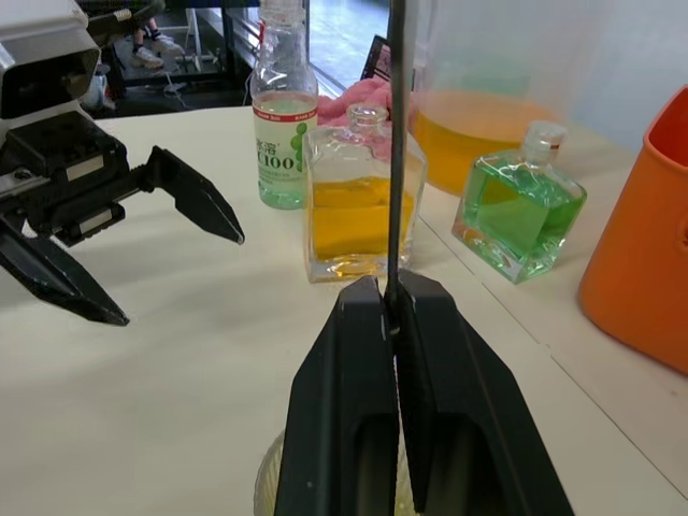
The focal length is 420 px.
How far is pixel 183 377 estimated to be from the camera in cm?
28.3

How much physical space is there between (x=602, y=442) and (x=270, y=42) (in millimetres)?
401

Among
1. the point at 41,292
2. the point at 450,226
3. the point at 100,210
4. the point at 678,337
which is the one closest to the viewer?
the point at 41,292

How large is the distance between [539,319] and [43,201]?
1.162 ft

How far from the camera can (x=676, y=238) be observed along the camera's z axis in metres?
0.271

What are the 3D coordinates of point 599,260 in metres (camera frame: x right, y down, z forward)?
(0.203, 0.004, 0.331)

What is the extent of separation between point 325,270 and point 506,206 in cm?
17.3

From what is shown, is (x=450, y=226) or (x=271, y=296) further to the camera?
(x=450, y=226)

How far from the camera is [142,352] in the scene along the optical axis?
296mm

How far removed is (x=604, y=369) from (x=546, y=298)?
3.05 inches

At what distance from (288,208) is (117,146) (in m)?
0.238

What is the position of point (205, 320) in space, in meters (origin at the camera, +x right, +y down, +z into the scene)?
(-0.105, 0.050, 0.323)

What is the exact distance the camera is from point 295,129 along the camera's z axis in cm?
40.3

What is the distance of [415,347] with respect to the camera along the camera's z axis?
68 mm

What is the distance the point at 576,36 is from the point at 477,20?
0.311 feet

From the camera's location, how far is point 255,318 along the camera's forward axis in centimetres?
32.9

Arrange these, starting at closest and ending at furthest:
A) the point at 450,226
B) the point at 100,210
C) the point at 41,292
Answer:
1. the point at 41,292
2. the point at 100,210
3. the point at 450,226

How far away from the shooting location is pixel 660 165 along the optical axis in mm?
269

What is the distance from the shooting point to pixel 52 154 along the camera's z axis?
0.192 m

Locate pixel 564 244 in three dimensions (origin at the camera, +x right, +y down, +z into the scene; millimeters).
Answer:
(234, -12, 440)

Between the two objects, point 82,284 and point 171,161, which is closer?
point 82,284

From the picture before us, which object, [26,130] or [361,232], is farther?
[361,232]

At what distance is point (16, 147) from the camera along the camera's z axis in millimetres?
186
